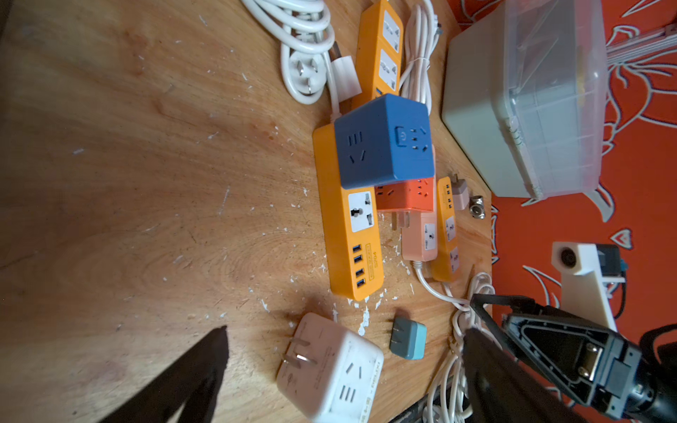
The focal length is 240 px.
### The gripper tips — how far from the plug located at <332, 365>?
That's about 3.5in.

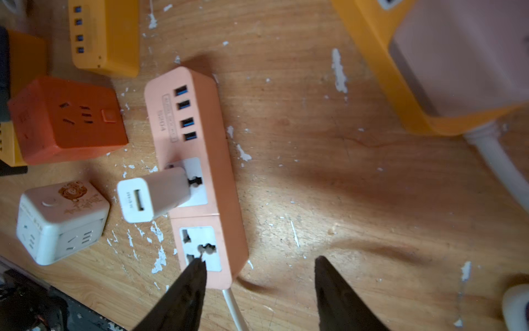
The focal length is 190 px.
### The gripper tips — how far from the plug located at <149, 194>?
That's about 3.0in.

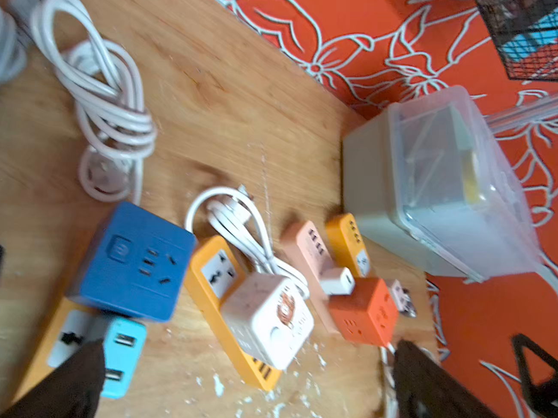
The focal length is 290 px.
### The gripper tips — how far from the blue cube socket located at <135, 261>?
That's about 4.4in.

